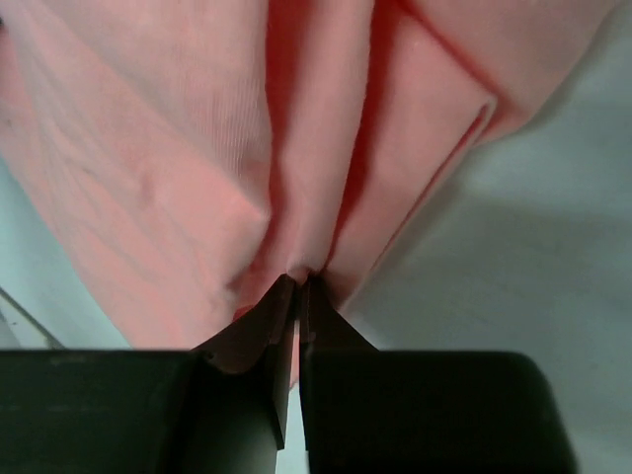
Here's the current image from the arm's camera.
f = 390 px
(1) need distance the spot at (295,140) to the spot at (63,228)
[centimetres] Tell me briefly.
Solution: ~25.2 centimeters
(2) How far is the cloth at (197,148) from me, looking through this camera, in centimetres? Answer in a sentence.
Solution: The depth is 15.0 centimeters.
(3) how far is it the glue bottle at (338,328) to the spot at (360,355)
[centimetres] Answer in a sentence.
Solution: I'd need a view that shows the glue bottle, and this one doesn't.
